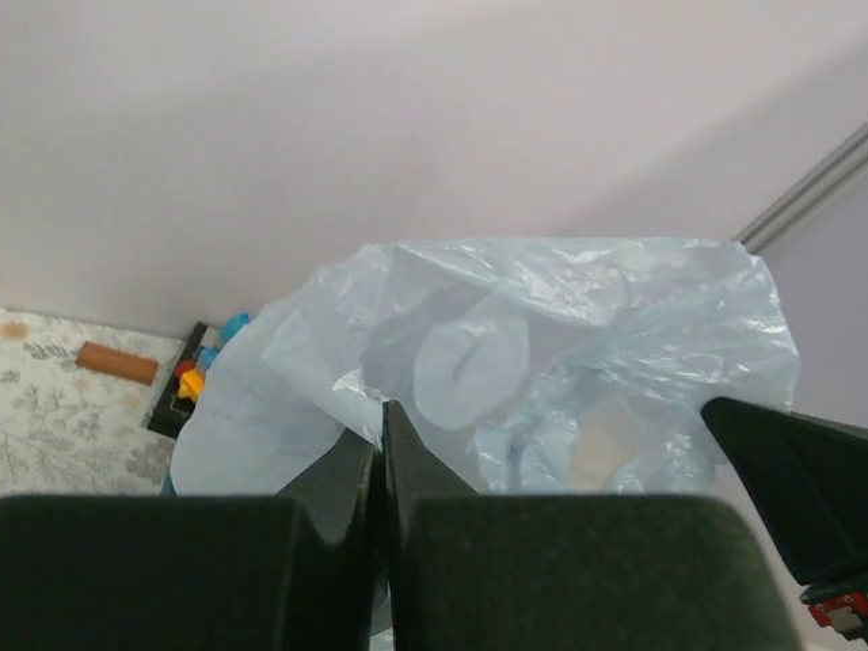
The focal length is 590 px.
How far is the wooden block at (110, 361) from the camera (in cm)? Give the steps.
Actual size ≈ 9.3 cm
Edge pixels: (79, 352), (155, 374)
Size in the image = sqrt((155 - 79)^2 + (374 - 352)^2) = 79 px
Depth = focal length * actual size / size in the image = 590 * 9.3 / 79 = 69.5 cm
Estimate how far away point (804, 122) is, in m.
0.686
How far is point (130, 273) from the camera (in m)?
0.699
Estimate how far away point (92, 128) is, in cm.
55.2
